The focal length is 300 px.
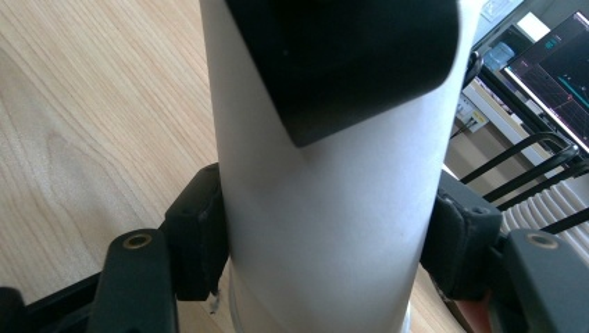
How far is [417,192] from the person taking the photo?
2.38 inches

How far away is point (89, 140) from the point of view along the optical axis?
13.7cm

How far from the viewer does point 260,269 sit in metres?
0.070

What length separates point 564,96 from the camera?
1439mm

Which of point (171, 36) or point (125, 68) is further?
point (171, 36)

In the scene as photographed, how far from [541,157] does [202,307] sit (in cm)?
155.0

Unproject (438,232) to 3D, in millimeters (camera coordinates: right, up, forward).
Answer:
(36, -16, 75)

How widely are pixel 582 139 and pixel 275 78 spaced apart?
2.001 m

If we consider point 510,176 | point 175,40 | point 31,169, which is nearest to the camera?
point 31,169

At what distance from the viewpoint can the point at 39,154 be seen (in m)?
0.120

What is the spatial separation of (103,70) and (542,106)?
189.6 cm

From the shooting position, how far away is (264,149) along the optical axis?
0.055 m

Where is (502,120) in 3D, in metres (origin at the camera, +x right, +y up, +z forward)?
(0.900, 0.200, 1.295)

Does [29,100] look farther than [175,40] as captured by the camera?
No

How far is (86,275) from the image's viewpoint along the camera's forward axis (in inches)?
4.11

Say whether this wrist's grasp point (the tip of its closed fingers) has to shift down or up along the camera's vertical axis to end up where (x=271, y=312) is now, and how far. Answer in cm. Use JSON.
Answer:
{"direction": "down", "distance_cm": 3.0}

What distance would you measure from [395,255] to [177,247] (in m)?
0.048

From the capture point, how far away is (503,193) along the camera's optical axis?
202 millimetres

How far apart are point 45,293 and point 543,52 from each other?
1.921 m

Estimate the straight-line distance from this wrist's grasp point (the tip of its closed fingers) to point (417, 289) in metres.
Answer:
0.160

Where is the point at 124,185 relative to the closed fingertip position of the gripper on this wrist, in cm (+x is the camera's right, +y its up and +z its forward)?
(-8.4, -0.2, 2.2)

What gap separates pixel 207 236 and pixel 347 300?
0.115 ft

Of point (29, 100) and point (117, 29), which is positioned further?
point (117, 29)

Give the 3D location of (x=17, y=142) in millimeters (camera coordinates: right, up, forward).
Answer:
(-109, 9, 118)

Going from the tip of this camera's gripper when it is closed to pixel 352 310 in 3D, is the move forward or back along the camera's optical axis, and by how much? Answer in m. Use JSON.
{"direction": "back", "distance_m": 0.043}

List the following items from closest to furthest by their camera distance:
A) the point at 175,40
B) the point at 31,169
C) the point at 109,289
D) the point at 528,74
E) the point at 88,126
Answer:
1. the point at 109,289
2. the point at 31,169
3. the point at 88,126
4. the point at 175,40
5. the point at 528,74

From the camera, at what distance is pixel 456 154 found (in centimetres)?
143.7
